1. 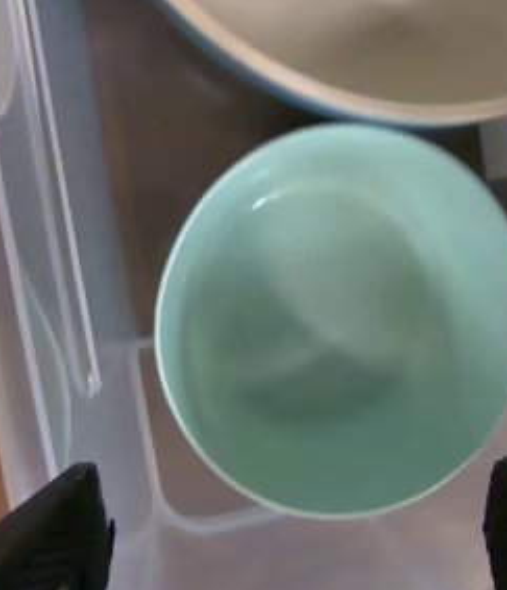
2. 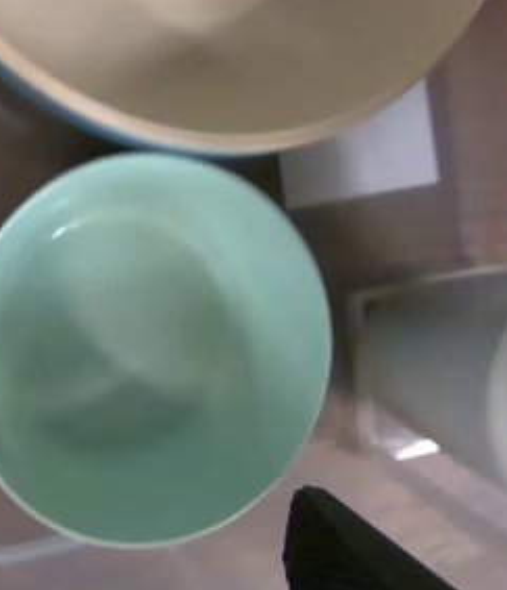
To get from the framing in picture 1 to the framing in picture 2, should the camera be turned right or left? right
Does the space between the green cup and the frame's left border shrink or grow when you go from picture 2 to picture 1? grow
